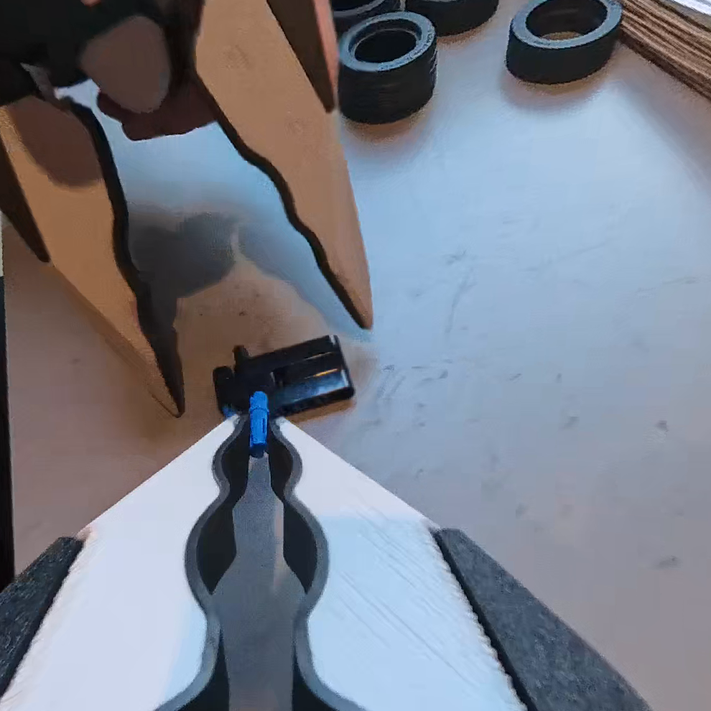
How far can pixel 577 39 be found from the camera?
281mm

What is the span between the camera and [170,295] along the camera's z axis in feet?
0.795

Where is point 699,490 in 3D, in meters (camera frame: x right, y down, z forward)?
(0.095, 0.040, 0.174)

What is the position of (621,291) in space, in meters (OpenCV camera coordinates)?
(0.087, -0.017, 0.220)

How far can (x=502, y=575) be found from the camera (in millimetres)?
88

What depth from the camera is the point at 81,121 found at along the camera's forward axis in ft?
0.560

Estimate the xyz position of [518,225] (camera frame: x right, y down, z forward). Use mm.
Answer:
(58, -44, 244)

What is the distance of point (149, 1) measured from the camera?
0.169m

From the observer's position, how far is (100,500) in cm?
18.6

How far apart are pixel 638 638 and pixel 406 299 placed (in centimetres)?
13.3

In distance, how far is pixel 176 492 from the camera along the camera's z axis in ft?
0.328

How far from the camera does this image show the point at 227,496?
10.0 cm

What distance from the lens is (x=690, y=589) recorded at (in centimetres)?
15.7

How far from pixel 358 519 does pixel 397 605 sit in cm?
2.0

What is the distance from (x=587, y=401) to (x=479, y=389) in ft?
0.105
